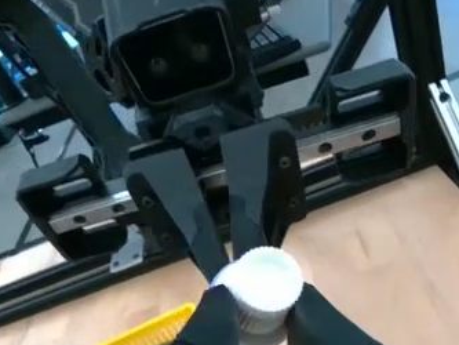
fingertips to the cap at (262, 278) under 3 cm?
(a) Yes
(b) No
a
